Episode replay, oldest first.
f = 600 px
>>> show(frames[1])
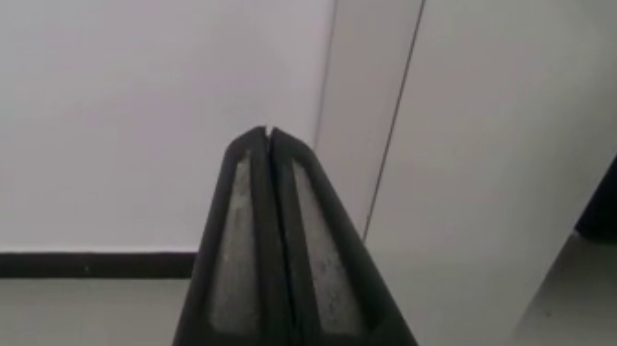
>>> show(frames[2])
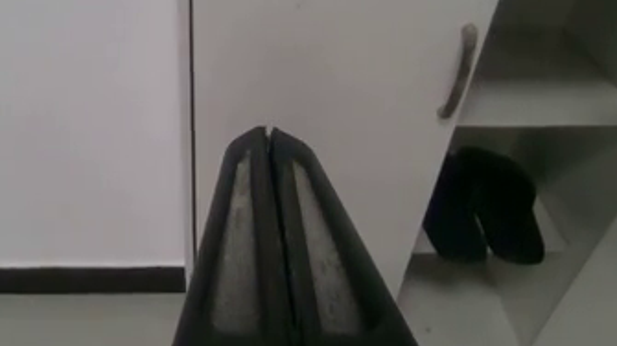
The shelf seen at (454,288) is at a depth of 99.8 cm.
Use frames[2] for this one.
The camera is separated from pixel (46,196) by 88.6 cm.
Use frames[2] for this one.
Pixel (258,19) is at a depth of 44.0 cm.
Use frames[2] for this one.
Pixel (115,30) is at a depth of 71.9 cm.
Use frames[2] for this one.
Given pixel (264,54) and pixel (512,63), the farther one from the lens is pixel (512,63).
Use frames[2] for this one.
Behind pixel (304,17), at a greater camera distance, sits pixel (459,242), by 33.2 cm.
